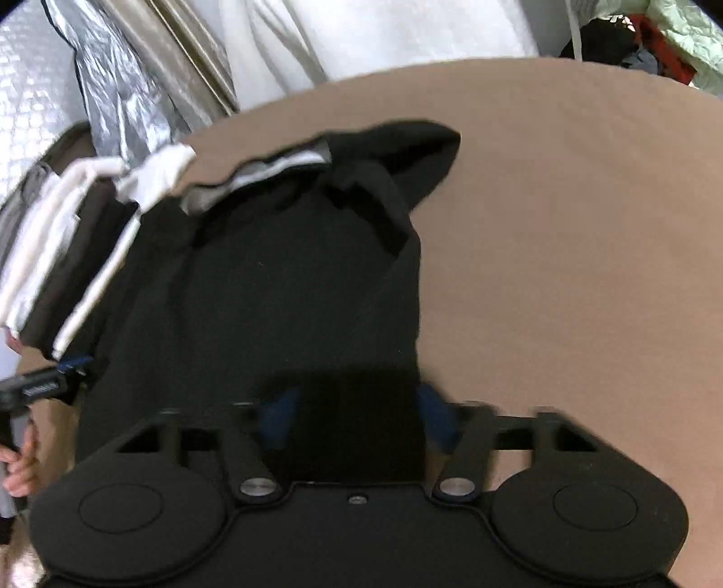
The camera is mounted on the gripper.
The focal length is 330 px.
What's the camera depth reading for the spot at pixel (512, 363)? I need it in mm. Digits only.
176
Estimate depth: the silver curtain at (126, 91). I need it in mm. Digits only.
875
